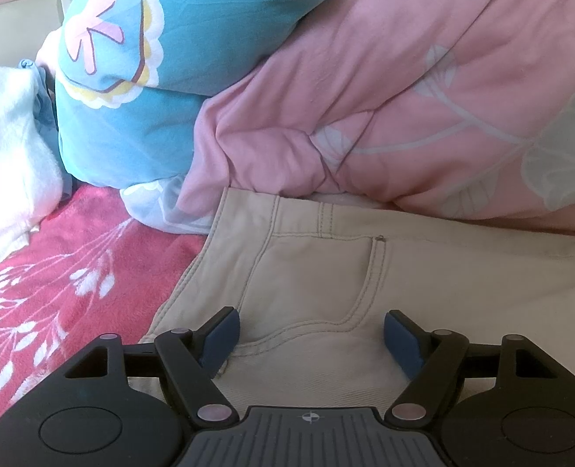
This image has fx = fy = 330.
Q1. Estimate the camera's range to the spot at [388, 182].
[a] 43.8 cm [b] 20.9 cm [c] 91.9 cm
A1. b

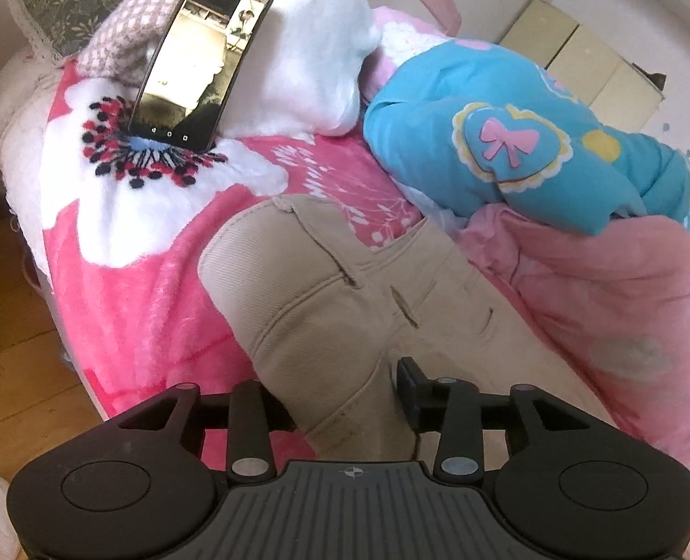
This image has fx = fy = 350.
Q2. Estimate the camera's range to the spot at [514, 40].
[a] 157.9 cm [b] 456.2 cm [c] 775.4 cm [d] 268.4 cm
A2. a

